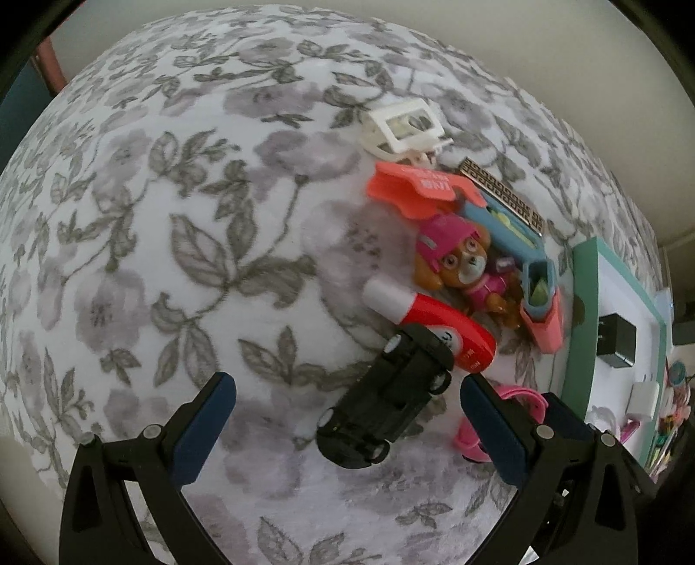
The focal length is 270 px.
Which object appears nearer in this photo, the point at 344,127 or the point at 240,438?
the point at 240,438

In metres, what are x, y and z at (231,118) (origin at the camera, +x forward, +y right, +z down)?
(0.152, -0.086, -0.134)

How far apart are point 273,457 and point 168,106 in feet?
0.923

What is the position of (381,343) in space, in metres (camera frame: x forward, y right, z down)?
(0.138, 0.018, 0.024)

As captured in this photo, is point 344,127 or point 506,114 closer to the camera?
point 344,127

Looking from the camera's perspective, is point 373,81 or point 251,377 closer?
point 251,377

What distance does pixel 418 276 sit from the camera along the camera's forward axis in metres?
0.137

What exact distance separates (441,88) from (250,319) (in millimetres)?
269

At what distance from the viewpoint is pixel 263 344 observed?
12.9 cm

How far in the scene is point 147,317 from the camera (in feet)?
0.398

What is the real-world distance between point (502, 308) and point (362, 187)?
0.356 ft

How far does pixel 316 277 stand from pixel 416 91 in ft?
0.656

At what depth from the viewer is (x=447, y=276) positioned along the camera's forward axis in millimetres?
129

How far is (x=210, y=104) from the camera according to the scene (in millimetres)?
150

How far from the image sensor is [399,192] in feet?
0.457

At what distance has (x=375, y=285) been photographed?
0.132m

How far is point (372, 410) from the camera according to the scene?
0.348ft

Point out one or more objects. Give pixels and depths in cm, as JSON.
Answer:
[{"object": "black toy car", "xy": [387, 391], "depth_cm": 10.7}]
